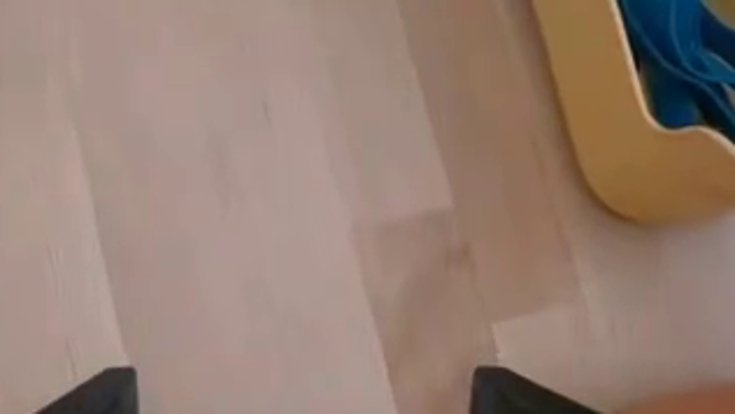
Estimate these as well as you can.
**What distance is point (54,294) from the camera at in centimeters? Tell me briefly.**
Relative to the camera, point (54,294) sits at a depth of 24.0cm.

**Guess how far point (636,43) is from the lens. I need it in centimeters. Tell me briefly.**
The camera is separated from point (636,43) by 35.1cm.

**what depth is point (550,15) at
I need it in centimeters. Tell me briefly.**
The camera sees point (550,15) at a depth of 34.3cm.

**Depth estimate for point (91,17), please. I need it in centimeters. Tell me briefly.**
The camera is separated from point (91,17) by 27.4cm.

